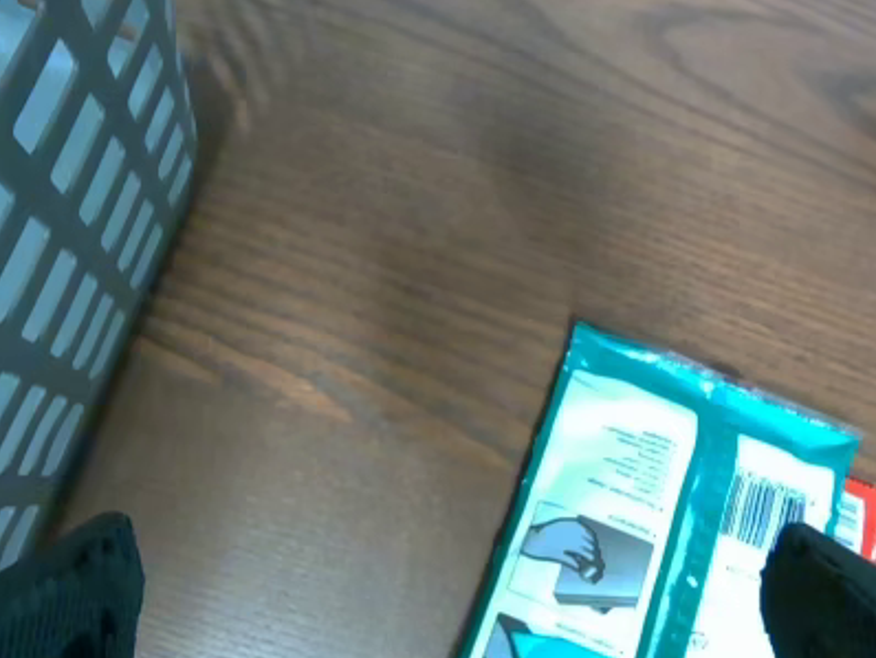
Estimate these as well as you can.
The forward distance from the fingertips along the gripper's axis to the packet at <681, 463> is 17.6 cm.
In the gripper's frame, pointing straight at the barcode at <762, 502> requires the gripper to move down.
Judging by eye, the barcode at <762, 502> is 30.7 cm from the camera.
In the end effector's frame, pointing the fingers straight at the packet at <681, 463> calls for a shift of 9.4 cm to the right and 12.2 cm down.
